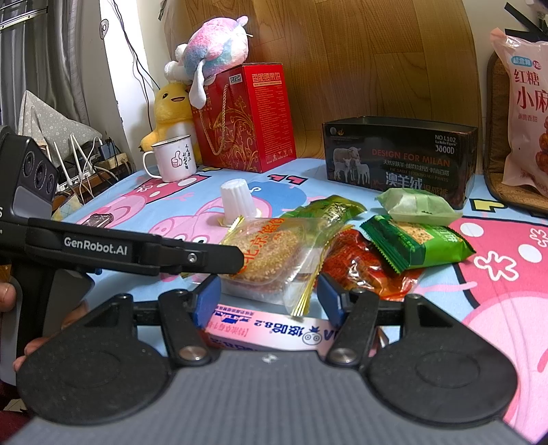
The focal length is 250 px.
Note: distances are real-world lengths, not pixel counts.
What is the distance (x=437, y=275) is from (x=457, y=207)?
0.12 metres

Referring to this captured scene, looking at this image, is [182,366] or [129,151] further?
[129,151]

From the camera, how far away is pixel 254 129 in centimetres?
41.6

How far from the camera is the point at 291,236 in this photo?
0.583 ft

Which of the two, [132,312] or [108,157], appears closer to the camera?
[132,312]

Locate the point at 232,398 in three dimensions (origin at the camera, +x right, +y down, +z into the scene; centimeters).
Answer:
(-0.7, 3.7, 4.3)

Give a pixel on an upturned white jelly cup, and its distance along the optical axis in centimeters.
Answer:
(236,198), 27.2 centimeters

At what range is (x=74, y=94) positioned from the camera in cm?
81.5

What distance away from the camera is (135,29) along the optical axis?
609 mm

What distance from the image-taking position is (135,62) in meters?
0.66

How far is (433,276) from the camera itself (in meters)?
0.15

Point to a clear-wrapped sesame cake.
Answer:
(274,253)

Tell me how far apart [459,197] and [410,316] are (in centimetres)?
22.7

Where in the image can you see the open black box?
(399, 157)

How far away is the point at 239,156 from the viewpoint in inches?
18.82

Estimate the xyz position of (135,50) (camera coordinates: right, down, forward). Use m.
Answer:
(-0.449, -0.580, 0.642)

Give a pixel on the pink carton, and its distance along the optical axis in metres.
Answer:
[270,333], 0.118 metres

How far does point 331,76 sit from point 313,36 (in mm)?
88

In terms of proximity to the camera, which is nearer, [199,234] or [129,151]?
[199,234]

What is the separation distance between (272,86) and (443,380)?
0.47m

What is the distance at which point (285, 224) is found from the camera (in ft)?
0.63
